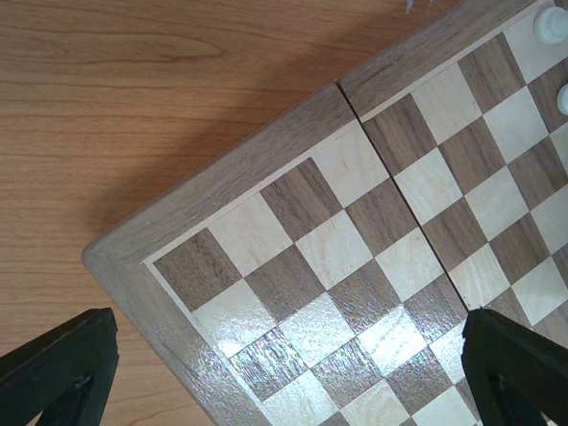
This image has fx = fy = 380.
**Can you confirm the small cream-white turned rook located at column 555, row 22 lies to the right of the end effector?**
yes

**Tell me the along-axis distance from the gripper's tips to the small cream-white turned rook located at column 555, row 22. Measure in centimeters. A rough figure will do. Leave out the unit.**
14

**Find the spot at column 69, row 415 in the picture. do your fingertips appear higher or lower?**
higher

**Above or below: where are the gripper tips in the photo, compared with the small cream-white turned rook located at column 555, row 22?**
below

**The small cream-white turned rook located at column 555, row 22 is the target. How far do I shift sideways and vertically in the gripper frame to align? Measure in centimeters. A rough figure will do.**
13 right, 7 up

